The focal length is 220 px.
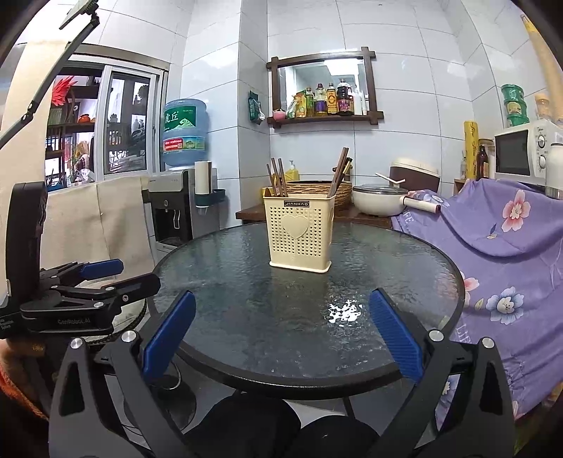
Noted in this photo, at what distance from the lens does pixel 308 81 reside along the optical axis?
1273 mm

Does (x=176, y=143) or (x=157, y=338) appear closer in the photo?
(x=157, y=338)

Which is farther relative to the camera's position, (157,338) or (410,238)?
(410,238)

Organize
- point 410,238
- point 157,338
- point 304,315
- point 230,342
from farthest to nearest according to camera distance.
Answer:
point 410,238, point 304,315, point 230,342, point 157,338

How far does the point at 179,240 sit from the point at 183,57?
1366 mm

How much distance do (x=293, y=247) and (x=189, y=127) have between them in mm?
965

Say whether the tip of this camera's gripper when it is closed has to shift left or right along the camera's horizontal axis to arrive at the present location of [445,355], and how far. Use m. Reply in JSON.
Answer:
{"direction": "right", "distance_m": 0.062}

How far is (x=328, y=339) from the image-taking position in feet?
0.842

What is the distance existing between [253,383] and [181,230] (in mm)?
1051

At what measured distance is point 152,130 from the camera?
1.115 meters

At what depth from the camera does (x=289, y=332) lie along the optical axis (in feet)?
0.907

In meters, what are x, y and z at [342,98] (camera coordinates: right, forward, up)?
(0.374, 1.120, 0.788)

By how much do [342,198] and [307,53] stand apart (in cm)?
113.4

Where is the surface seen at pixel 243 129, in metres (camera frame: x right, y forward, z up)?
(-0.224, 1.172, 0.576)

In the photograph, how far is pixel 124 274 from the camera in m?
0.986

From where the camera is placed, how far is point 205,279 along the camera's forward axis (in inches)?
17.03

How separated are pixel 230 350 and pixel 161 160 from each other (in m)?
1.346

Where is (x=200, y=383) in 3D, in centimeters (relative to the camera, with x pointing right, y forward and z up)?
(-40.1, 80.6, -76.3)

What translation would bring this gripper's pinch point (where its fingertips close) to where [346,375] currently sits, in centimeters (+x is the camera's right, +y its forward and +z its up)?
(7.1, 6.2, -12.7)

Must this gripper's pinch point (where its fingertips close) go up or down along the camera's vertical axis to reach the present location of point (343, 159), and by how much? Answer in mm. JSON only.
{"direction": "up", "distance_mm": 184}

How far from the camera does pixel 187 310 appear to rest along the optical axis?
0.334 ft

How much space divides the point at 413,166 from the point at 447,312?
3.139ft

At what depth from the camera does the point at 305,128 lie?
1366 millimetres

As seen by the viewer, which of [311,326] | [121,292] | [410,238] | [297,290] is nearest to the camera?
[121,292]

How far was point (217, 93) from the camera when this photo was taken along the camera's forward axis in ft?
3.625

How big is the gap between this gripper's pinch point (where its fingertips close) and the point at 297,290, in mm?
269

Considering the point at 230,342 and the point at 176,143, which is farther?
the point at 176,143
